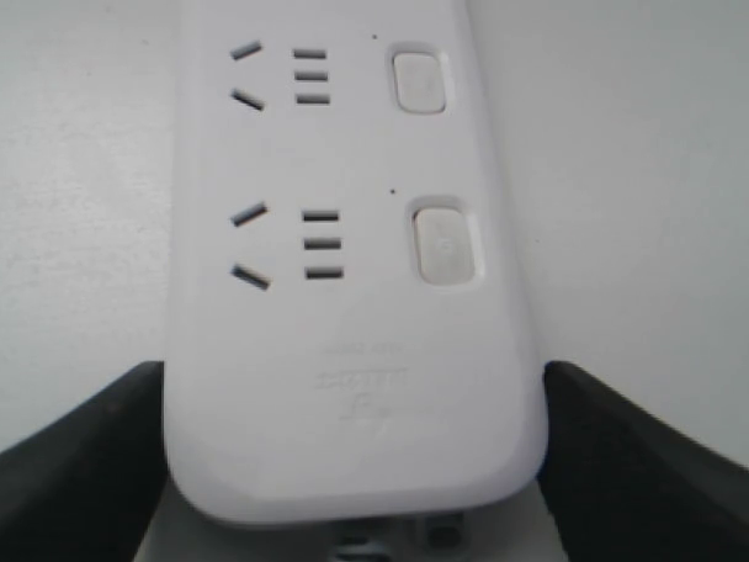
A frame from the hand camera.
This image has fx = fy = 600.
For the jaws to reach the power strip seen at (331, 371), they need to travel 0.6 cm to the left, 1.4 cm up and 0.1 cm back.
